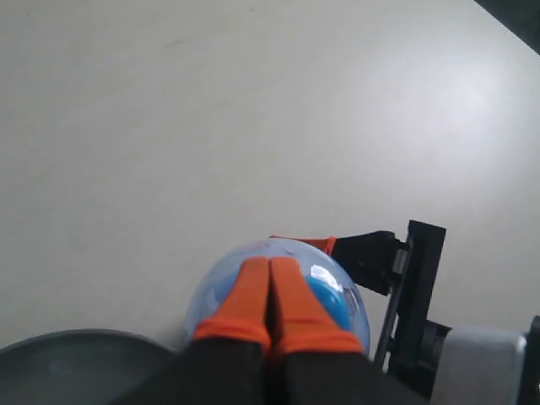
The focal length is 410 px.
| the spot at pixel 72,64 depth estimate | 15.0 in |
| measured depth of the spot at pixel 494,72 | 20.7 in |
| distance from camera to the spot at pixel 323,202 | 15.4 in |
| distance camera to the spot at pixel 282,64 | 17.5 in |
| the spot at pixel 533,229 or the spot at pixel 360,362 farther away | The spot at pixel 533,229 |
